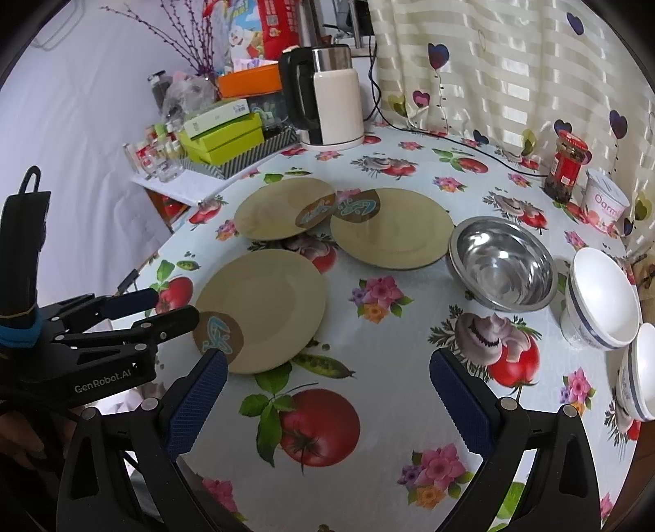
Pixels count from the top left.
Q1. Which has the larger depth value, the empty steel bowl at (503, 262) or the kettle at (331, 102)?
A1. The kettle is deeper.

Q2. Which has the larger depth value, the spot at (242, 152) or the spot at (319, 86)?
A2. The spot at (242, 152) is deeper.

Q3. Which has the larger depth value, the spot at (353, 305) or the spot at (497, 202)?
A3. The spot at (497, 202) is deeper.

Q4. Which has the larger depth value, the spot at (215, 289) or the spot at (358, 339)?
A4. The spot at (215, 289) is deeper.

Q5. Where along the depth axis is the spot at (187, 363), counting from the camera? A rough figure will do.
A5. About 225 mm from the camera.

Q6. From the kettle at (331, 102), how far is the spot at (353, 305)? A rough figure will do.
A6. About 401 mm apart.

